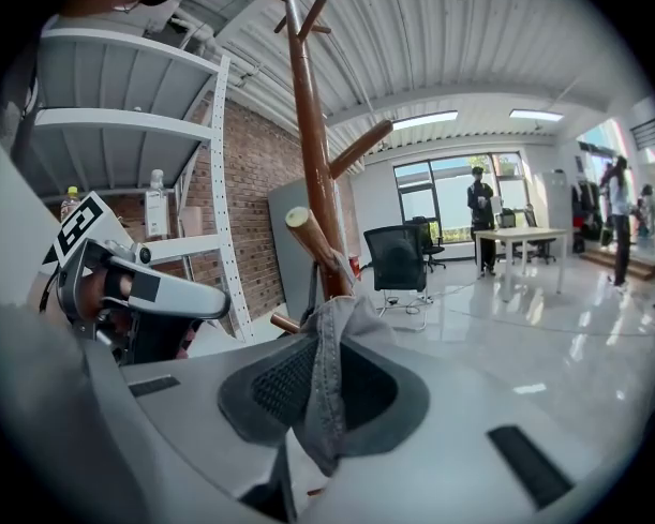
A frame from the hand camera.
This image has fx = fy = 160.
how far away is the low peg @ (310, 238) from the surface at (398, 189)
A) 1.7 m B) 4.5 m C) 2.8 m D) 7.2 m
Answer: B)
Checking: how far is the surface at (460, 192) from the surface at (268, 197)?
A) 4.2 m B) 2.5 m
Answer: A)
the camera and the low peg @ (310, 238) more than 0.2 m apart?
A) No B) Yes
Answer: A)
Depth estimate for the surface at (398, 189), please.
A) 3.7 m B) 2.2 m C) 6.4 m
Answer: A)
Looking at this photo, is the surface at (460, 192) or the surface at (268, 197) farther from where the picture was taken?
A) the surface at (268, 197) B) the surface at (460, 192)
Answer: B)
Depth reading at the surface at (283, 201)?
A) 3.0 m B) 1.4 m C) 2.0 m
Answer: B)
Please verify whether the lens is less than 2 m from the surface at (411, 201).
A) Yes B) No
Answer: B)
